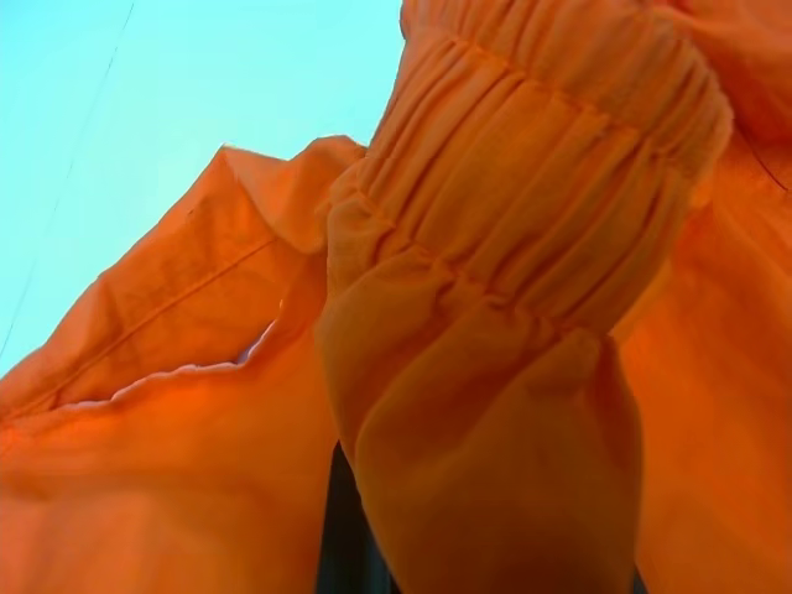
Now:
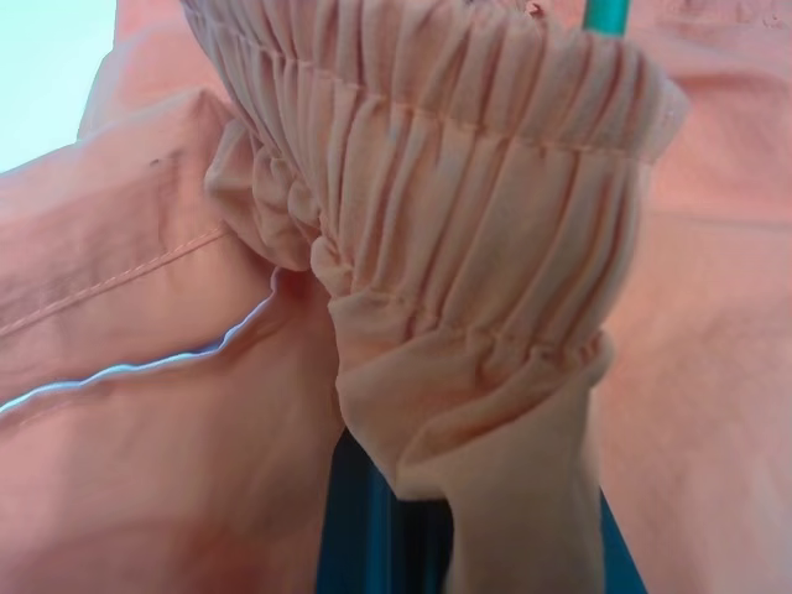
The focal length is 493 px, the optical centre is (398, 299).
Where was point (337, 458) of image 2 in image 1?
on the gripper
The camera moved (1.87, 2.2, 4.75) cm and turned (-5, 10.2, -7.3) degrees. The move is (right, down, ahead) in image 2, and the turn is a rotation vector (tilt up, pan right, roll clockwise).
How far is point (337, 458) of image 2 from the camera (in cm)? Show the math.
Same point in image 1: it moves with the camera, so can't triangulate
Estimated depth ≈ 7.1 cm
